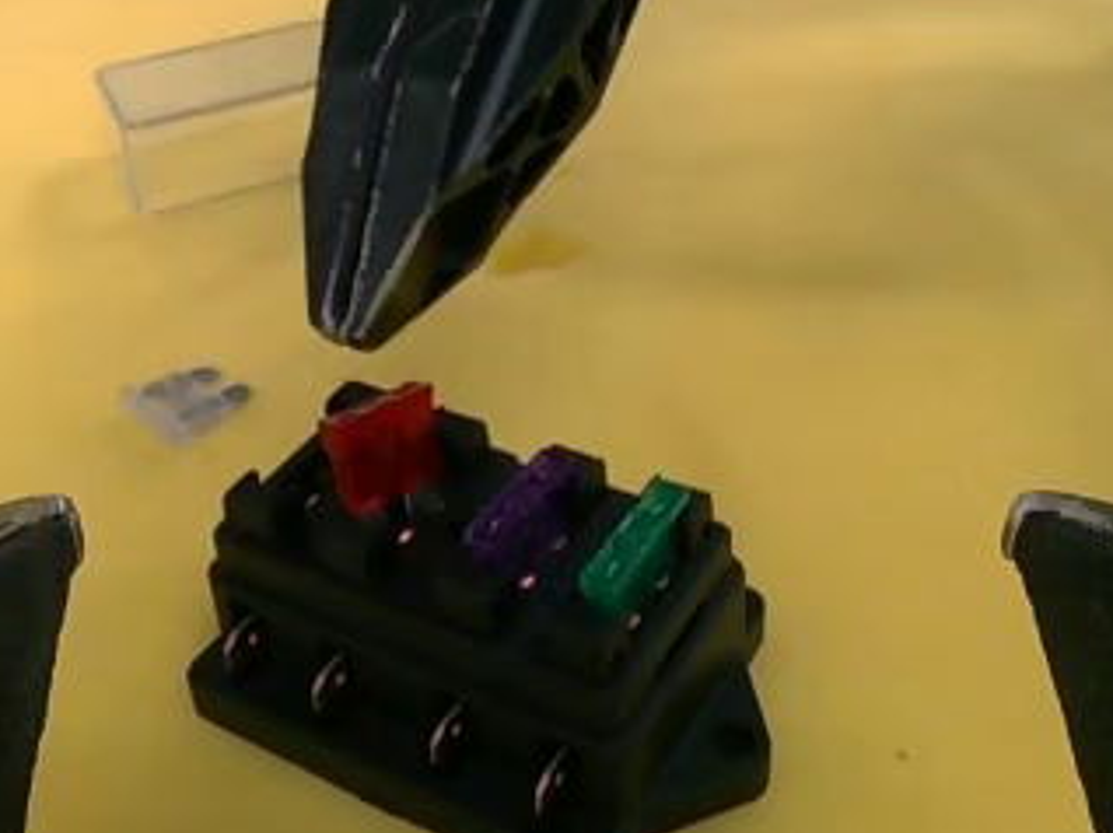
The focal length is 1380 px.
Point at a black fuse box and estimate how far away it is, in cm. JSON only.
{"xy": [551, 733], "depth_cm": 16.6}
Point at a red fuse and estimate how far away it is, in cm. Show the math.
Location: (383, 446)
Endpoints: (335, 470), (436, 430)
Span in the image = √((436 - 335)² + (470 - 430)²) = 109 px
True span ≈ 1.4 cm
Depth = focal length · true span / span in the image = 1380 · 1.4 / 109 = 17.7 cm
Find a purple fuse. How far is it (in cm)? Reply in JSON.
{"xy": [523, 523], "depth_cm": 17.1}
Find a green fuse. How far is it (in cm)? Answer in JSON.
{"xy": [631, 561], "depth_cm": 16.2}
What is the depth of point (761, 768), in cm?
17.2
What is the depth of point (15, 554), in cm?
9.3
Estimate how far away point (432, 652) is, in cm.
17.2
